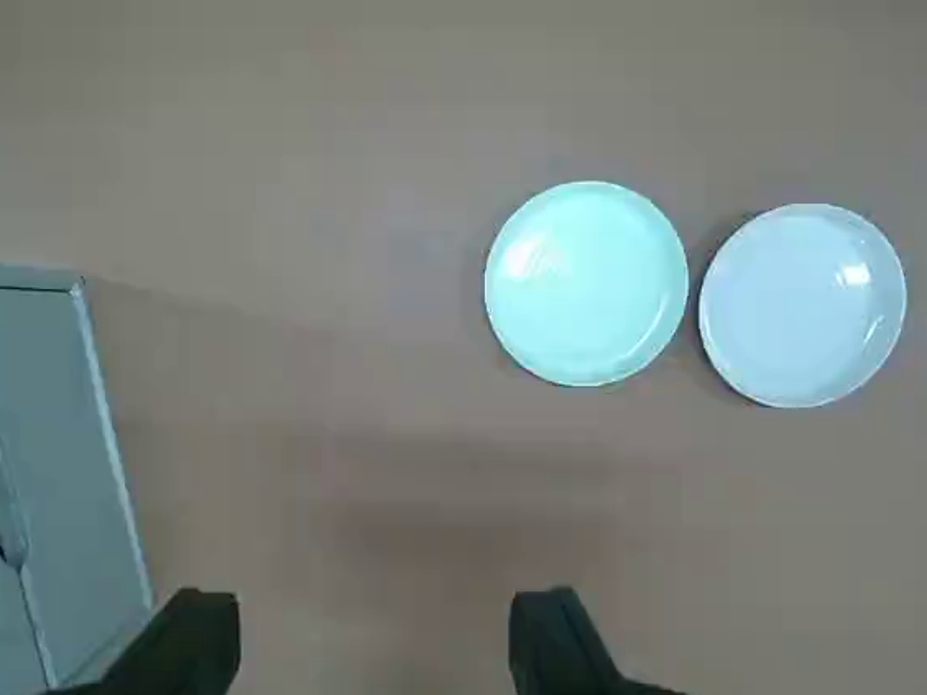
The plate seen at [587, 266] is approximately 0.18 meters in width.
The camera's distance to the plate seen at [587, 266] comes out to 0.59 meters.
